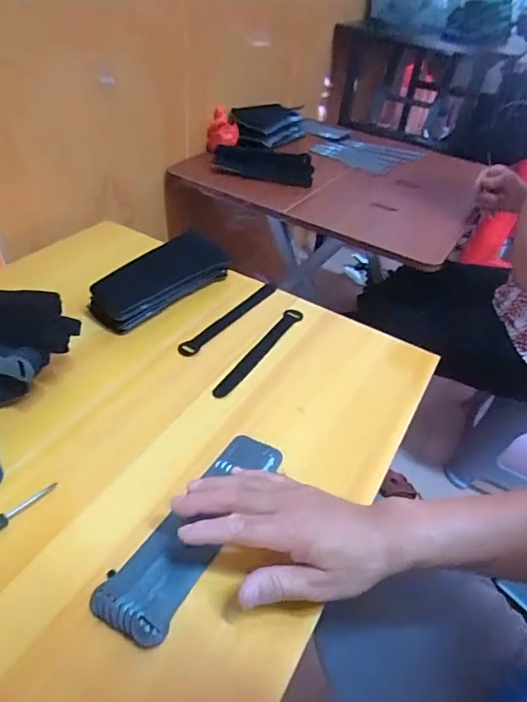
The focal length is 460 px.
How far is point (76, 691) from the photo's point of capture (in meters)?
0.309

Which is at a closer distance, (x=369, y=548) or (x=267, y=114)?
(x=369, y=548)

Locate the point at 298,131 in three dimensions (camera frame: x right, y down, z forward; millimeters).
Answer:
(85, -526, 1099)

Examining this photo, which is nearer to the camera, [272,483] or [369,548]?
[369,548]

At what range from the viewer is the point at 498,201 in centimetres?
85.5

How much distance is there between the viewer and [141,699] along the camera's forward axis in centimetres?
31.5

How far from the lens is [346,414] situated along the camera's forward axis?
51.7cm

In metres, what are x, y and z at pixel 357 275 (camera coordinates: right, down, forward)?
(0.336, -0.269, 1.646)

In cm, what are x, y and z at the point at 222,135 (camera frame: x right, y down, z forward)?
(-8.9, -46.7, 99.5)

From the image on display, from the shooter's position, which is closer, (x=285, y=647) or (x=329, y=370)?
(x=285, y=647)

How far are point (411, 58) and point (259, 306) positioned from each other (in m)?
1.436

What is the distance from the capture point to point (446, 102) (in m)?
1.400

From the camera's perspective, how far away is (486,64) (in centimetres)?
136.7

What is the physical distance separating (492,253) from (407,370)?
1114 millimetres

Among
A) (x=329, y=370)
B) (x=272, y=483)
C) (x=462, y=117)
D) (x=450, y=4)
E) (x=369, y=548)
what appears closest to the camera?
(x=369, y=548)

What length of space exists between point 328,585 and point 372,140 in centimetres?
110.2

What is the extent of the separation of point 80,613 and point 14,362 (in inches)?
8.93

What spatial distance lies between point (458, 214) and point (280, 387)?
635 millimetres

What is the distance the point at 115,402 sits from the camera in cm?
49.3

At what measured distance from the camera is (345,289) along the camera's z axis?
1.642 metres

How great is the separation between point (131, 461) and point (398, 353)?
0.361 metres

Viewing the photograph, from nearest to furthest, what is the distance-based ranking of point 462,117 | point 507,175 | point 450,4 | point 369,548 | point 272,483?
point 369,548
point 272,483
point 507,175
point 450,4
point 462,117

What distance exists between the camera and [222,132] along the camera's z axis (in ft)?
3.242
